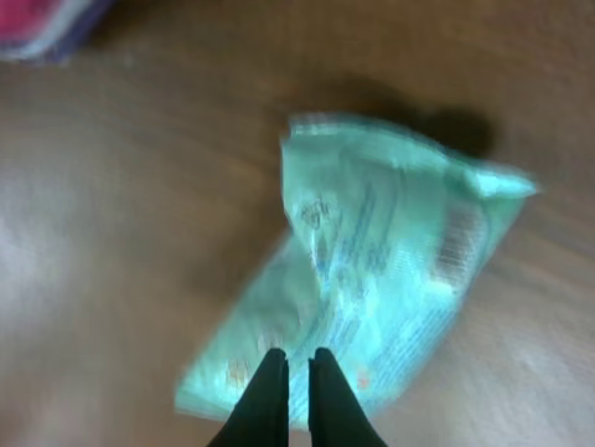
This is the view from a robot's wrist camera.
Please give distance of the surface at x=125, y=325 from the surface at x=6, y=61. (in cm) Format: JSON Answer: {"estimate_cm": 12.2}
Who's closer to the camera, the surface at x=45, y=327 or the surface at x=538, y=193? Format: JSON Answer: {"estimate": "surface at x=538, y=193"}
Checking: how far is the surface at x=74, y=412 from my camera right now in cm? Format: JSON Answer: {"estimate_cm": 21.2}
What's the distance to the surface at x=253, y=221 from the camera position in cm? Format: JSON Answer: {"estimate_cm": 16.1}
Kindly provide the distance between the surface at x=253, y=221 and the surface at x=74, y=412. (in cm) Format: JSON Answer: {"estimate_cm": 15.2}
